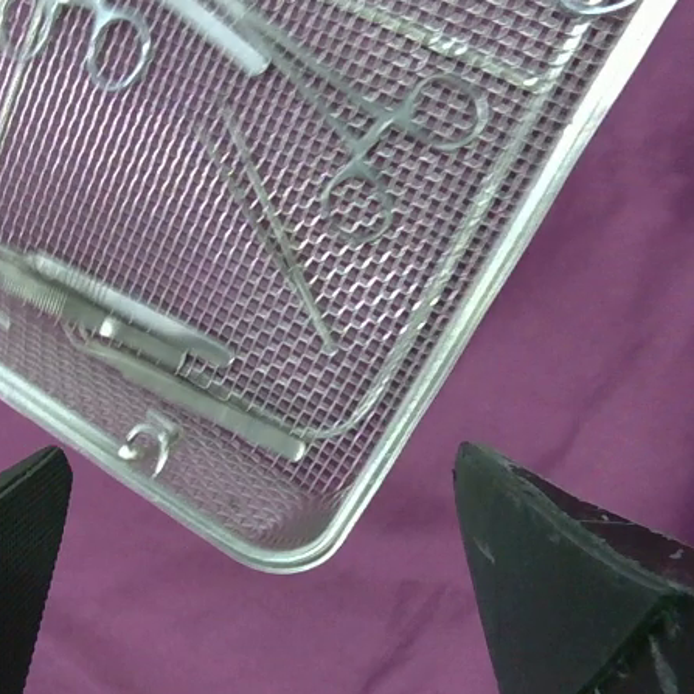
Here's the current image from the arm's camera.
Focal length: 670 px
- Horizontally speaking, is the cloth at column 677, row 373 right of the tool tip? True or false?
- True
- What advance is still needed to bring the fingertips level with the cloth at column 677, row 373? (Unit: centimetres)
- Approximately 6.4 cm
